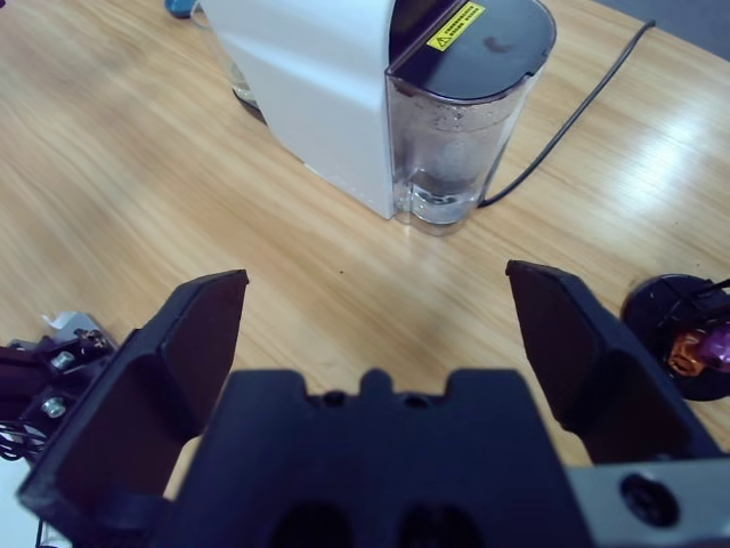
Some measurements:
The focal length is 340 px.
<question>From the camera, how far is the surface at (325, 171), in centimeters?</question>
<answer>36.2 cm</answer>
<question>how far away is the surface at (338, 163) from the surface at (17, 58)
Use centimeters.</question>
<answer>63.3 cm</answer>
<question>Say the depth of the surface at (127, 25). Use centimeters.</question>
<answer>50.2 cm</answer>
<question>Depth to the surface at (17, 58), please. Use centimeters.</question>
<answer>51.1 cm</answer>
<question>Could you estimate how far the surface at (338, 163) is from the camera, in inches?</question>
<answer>12.8 in</answer>
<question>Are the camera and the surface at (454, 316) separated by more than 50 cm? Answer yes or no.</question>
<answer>no</answer>
